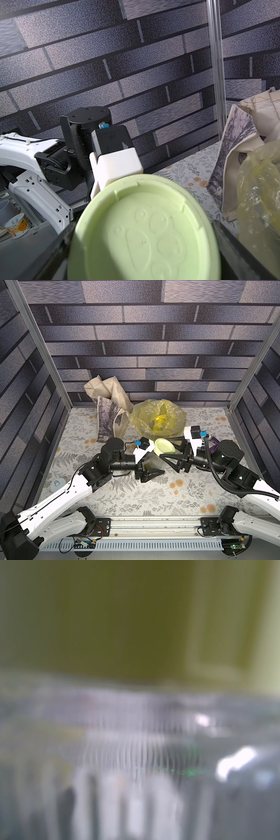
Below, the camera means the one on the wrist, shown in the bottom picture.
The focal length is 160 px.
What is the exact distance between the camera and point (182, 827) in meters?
0.095

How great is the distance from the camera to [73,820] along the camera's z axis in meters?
0.073

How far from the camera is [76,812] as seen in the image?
0.077 metres

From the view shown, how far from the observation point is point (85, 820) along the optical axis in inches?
3.33

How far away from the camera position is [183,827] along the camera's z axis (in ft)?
0.313

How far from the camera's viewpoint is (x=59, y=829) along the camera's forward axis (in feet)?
0.200

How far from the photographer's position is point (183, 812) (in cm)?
8.9

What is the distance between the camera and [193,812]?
0.259 ft

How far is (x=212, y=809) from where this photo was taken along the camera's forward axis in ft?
0.374
